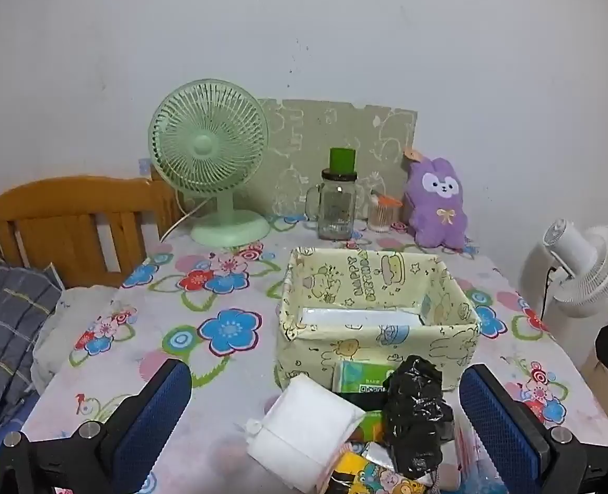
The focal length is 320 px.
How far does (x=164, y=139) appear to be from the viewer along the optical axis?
499 mm

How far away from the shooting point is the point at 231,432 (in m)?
0.264

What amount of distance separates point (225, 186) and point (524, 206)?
30.74 inches

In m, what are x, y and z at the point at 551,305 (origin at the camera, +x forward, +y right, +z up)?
(0.697, 0.691, -0.153)

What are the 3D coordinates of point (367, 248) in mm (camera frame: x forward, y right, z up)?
(634, 126, -3)

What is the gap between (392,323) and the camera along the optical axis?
40.0 centimetres

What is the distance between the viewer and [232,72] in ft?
2.116

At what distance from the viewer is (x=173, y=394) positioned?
0.091 m

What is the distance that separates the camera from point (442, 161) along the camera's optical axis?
27.38 inches

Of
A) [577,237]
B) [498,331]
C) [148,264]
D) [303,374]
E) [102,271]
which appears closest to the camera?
[303,374]

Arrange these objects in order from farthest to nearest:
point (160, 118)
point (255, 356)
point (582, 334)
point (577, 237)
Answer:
point (582, 334), point (577, 237), point (160, 118), point (255, 356)

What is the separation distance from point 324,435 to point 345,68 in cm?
69.3

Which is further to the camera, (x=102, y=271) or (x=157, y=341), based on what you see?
(x=102, y=271)

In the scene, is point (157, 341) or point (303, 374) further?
point (157, 341)

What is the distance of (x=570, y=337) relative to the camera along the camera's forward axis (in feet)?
3.176

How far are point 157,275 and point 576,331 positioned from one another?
1.493 metres

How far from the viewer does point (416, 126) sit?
2.253 ft

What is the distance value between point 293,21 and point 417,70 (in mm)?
302

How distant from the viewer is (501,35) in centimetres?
55.9

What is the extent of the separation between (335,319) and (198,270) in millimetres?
266

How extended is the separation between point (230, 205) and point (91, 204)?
0.443 meters

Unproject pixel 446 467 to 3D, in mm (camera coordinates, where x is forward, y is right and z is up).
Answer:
(215, 124, -194)

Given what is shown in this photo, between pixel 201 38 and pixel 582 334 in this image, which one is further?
pixel 582 334
